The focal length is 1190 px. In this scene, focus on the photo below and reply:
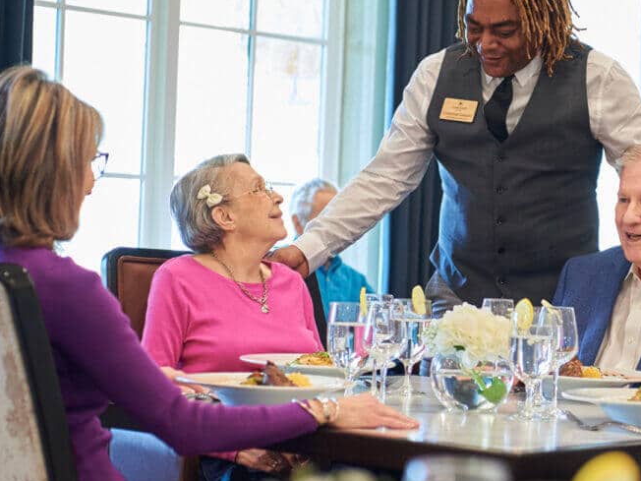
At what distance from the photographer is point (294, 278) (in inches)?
123

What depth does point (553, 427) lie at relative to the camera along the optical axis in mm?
1980

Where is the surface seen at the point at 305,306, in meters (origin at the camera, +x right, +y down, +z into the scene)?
(-0.04, 0.17, 3.11)

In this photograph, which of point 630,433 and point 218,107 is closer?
point 630,433

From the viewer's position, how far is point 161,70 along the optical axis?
538 cm

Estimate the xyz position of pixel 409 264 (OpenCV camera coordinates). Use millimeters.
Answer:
(425, 113, 5700)

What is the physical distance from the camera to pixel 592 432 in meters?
1.94

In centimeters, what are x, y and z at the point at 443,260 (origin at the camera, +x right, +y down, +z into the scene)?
(37, 6, 358)

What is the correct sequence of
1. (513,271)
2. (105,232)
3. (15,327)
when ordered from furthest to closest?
(105,232) > (513,271) > (15,327)

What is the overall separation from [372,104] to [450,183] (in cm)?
233

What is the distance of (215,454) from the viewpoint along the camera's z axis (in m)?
2.55

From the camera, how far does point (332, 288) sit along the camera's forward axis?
4.81 meters

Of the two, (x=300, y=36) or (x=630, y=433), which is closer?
(x=630, y=433)

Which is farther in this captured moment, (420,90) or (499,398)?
(420,90)

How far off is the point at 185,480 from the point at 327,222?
106 centimetres

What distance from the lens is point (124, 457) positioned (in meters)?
2.88

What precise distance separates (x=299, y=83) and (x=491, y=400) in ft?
12.7

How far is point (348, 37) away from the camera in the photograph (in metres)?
5.89

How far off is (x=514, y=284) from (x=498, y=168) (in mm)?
334

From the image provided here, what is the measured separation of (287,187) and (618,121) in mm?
2731

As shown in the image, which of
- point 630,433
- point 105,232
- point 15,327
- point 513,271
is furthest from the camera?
point 105,232

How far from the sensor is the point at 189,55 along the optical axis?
5.48 metres

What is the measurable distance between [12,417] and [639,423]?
1022 mm
